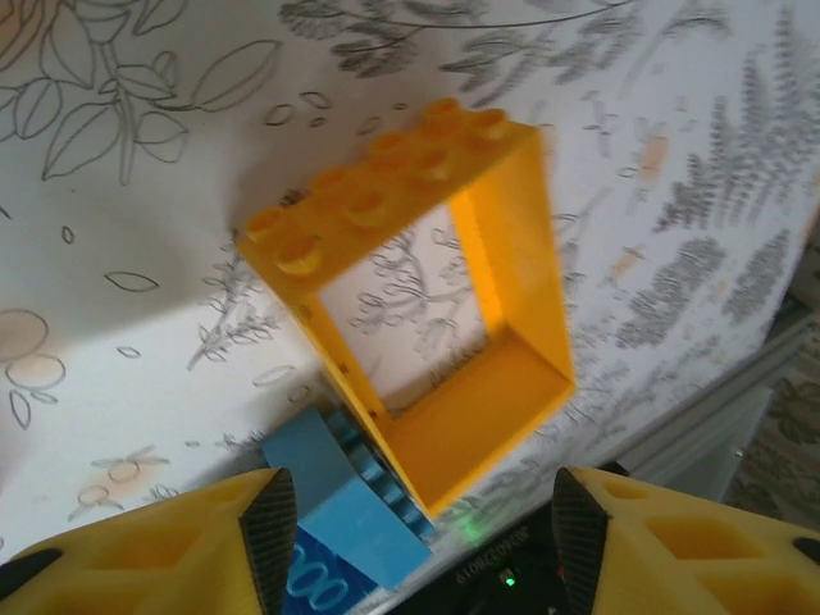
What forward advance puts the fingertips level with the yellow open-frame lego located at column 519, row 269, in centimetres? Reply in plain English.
In the gripper's forward direction, the gap from the tips to the yellow open-frame lego located at column 519, row 269 measures 6.5 centimetres.
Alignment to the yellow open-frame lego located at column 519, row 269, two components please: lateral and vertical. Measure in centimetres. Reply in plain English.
Relative to where the gripper currently aims, the yellow open-frame lego located at column 519, row 269 lies 2.8 centimetres to the right and 1.9 centimetres up.
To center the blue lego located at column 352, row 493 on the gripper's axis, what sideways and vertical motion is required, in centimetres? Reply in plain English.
To center the blue lego located at column 352, row 493 on the tool axis, the gripper moves 1.8 centimetres to the left and 2.8 centimetres down.
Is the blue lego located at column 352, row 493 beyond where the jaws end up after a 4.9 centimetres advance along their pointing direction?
nope
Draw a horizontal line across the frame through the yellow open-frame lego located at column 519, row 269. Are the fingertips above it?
Nope.
